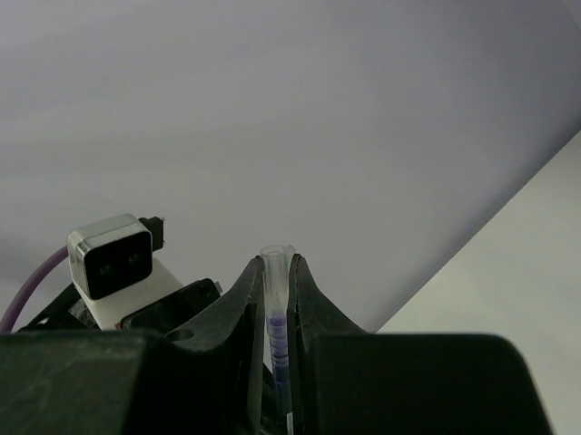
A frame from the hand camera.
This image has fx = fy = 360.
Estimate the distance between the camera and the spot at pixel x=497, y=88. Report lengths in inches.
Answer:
~22.1 inches.
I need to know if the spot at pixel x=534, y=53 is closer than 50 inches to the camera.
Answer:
Yes.
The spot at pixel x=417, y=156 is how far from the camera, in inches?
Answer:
~22.9 inches.
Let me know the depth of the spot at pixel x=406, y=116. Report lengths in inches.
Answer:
~22.2 inches.
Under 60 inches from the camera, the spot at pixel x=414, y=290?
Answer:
Yes.
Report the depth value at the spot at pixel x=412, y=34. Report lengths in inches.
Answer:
~20.8 inches.
